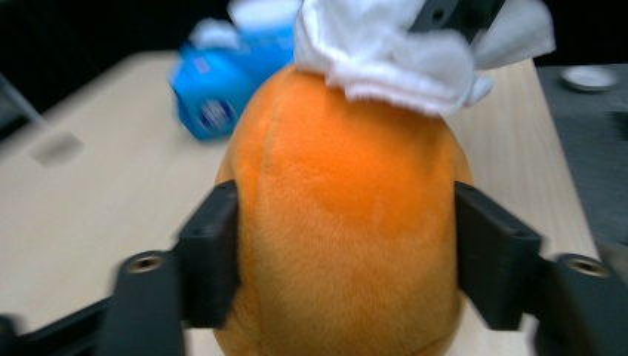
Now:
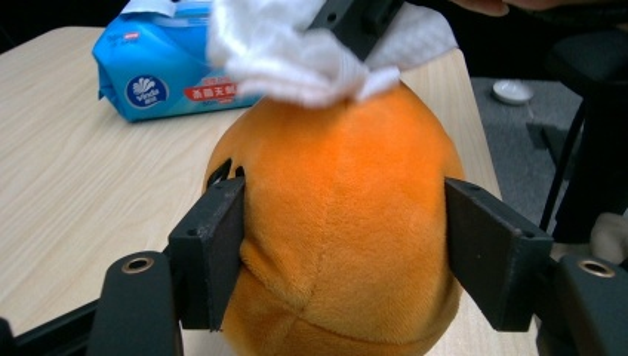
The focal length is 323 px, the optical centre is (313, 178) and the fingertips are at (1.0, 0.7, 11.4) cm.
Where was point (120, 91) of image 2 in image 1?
[192, 113]
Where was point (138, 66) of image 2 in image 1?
[207, 91]
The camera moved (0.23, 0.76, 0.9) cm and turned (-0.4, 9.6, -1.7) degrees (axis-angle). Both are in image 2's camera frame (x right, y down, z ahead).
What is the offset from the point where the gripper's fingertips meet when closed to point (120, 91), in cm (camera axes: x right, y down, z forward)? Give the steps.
In image 1: (192, 113)
Lens distortion: small
Without the rotation = (192, 113) rotated by (0.4, -9.6, 1.7) degrees = (128, 100)
Parallax in y = 100 - 91 = 9 px, too small to triangulate
Estimated depth ~ 27.7 cm
Right of the camera ~ -16.8 cm
Down from the camera ~ -7.5 cm
Offset = (right, down, depth) - fingertips = (-16.8, -7.5, 27.7) - (1.0, 0.7, 11.4) = (-17.8, -8.2, 16.3) cm
Between the fingers? no
